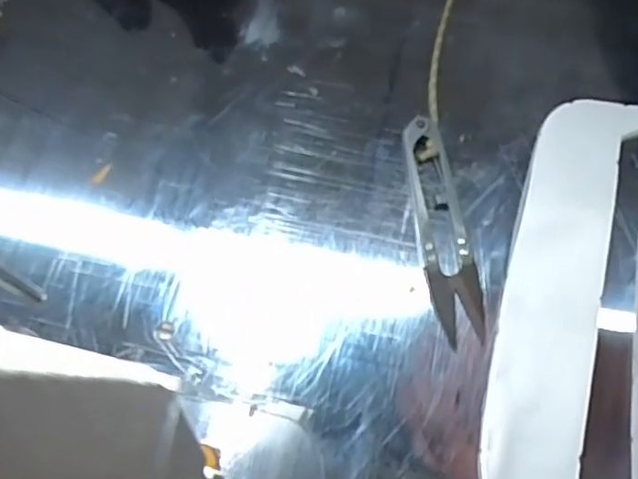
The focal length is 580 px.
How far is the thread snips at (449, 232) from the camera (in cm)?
25.7
